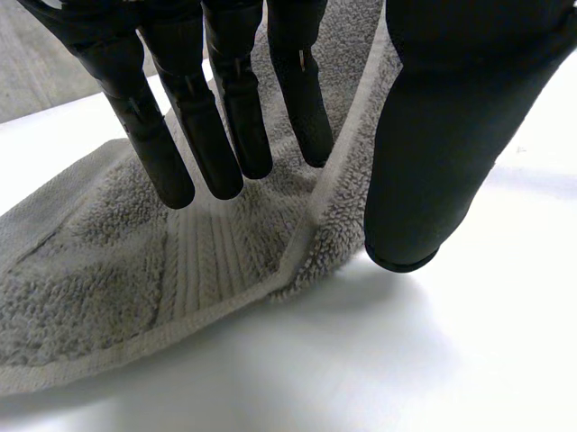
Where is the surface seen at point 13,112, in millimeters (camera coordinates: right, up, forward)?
(-469, 180, 595)

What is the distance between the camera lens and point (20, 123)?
22.44 inches

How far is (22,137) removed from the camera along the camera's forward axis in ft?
1.683

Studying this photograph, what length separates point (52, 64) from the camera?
24.29 inches

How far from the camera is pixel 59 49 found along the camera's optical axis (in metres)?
0.619

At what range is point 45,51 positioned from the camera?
0.605 m

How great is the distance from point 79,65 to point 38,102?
10.0 centimetres

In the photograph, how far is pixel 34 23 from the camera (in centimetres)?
58.6

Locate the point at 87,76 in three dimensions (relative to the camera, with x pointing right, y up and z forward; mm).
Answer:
(-380, 268, 659)

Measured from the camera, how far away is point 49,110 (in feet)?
2.030

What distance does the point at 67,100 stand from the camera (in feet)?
2.116

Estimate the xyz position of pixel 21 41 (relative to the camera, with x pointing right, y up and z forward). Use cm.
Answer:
(-44.3, 29.3, 58.0)

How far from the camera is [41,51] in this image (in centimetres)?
60.1

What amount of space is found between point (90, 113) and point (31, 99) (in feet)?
0.424
